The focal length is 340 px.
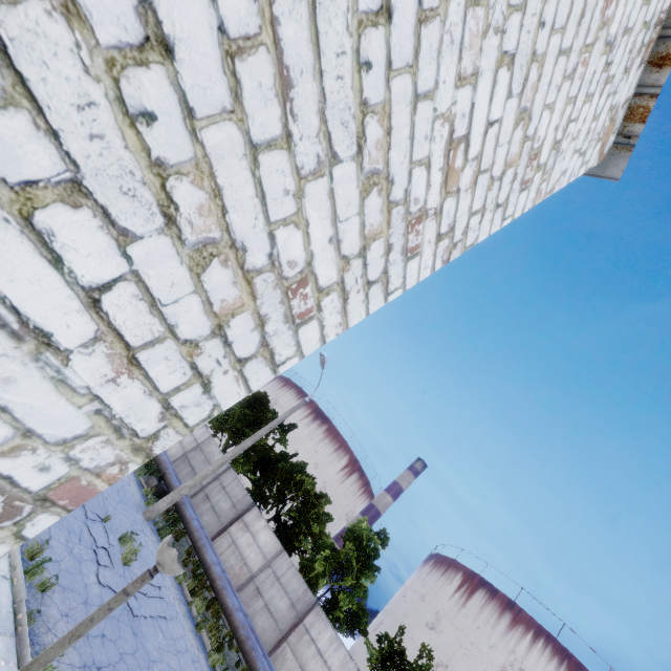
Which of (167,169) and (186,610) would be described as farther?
(186,610)

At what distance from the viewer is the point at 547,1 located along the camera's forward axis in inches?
105

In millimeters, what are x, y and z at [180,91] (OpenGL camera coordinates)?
(-662, 1043, -1436)

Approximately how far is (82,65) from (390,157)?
5.84 ft

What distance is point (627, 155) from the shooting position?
5141mm

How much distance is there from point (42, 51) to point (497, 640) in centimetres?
8542

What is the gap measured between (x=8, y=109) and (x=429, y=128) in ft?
7.83

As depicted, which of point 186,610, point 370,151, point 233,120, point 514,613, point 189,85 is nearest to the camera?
point 189,85

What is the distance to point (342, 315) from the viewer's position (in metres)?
2.91

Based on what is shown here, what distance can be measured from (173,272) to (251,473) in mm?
23960

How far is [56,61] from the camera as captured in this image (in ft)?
3.84

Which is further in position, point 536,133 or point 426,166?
point 536,133

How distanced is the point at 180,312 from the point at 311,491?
22774mm

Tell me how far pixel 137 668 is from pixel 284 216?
11.0 m

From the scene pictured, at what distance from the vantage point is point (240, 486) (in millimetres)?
19562

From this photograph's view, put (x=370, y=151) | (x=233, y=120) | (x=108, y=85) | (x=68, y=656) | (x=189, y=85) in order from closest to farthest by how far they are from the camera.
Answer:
(x=108, y=85)
(x=189, y=85)
(x=233, y=120)
(x=370, y=151)
(x=68, y=656)

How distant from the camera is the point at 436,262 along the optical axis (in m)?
3.52

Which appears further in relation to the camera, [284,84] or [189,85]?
[284,84]

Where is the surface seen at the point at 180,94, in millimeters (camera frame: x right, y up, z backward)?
(-664, 1034, -1441)

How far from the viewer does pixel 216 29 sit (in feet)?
4.63

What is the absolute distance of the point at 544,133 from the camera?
3664mm

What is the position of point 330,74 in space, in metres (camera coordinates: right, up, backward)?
(-0.03, 1.41, -1.82)

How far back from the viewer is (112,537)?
10.4m
